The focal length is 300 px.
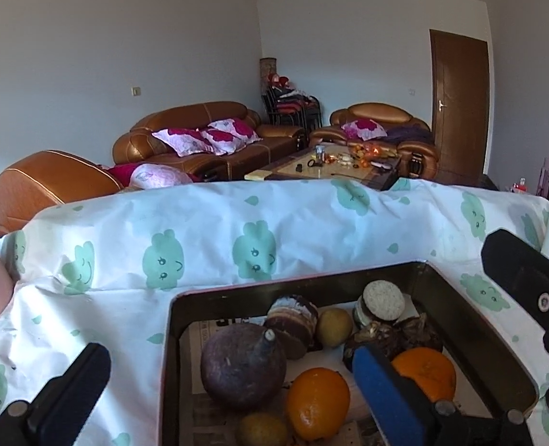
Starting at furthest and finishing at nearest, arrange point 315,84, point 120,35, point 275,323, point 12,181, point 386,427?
1. point 315,84
2. point 120,35
3. point 12,181
4. point 275,323
5. point 386,427

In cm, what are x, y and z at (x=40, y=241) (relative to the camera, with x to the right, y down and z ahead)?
(-27.2, 1.2, 26.4)

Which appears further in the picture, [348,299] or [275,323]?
[348,299]

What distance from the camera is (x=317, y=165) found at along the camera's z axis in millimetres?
1909

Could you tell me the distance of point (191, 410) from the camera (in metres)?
0.145

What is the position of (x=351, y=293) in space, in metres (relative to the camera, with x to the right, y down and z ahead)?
(0.060, 0.052, 0.217)

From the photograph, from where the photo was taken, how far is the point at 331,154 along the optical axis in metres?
2.116

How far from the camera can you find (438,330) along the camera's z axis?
202 mm

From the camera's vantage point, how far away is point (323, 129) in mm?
3604

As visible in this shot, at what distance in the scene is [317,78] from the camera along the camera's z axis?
4.098m

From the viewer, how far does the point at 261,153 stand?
108.23 inches

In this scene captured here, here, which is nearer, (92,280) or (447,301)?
(447,301)

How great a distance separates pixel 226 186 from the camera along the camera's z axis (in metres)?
0.320

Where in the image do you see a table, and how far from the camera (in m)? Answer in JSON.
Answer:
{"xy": [191, 222], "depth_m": 0.294}

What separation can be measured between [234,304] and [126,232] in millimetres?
162

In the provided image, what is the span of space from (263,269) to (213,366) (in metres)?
0.146

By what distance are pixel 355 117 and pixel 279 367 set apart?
161.11 inches

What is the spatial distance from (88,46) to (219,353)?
2.836 metres
